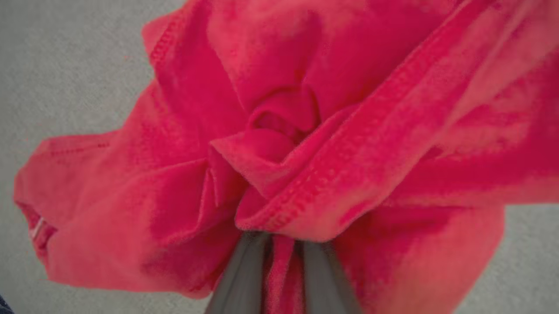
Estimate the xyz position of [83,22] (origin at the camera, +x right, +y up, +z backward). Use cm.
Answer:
(-13.6, 9.4, -14.3)

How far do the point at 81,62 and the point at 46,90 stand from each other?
3.0 cm

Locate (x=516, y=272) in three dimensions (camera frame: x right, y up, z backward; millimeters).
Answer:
(163, -80, -137)

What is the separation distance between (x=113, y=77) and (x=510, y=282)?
0.299 metres

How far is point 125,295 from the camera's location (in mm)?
128

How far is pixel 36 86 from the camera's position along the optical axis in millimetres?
138

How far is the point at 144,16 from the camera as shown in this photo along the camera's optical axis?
145mm

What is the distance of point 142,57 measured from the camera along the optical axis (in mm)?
141

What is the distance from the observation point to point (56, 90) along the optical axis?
0.453 ft

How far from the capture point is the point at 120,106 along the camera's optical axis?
13.7cm

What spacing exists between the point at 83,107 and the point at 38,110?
3.4cm

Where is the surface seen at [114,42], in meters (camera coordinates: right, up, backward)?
(-0.111, 0.077, -0.141)

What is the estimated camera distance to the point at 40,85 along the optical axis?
5.45 inches

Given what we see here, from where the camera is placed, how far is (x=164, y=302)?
129 mm

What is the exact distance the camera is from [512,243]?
0.141 m
